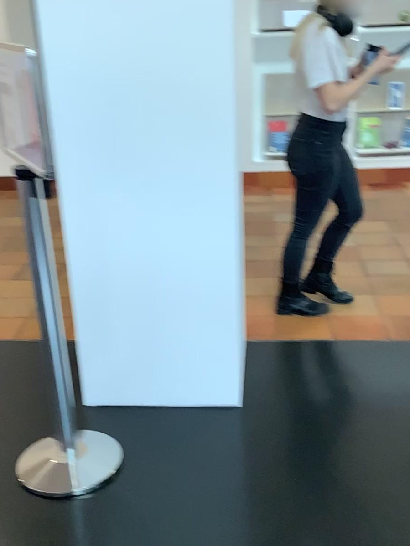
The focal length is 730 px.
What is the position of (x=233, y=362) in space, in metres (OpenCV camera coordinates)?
(0.11, 0.34, 2.75)

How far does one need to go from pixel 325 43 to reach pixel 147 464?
177cm

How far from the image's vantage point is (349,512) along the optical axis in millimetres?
2204

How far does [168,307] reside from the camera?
2.64m

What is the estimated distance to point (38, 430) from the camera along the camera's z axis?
8.81ft

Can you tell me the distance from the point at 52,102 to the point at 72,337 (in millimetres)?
833

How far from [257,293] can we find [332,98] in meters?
1.20

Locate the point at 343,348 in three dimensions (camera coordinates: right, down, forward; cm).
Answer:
(61, 34, 323)

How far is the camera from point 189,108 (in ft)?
7.79

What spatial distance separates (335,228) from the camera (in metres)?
3.33

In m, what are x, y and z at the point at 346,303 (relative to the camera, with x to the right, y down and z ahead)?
(0.70, 0.15, 3.62)

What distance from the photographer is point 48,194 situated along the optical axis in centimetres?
215

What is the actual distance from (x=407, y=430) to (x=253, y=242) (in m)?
2.18

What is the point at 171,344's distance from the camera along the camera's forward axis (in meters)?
2.70

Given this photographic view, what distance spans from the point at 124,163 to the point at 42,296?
0.55 m

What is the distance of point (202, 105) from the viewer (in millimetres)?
2365

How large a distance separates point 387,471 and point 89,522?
98 centimetres

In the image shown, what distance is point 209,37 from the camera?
2.28m
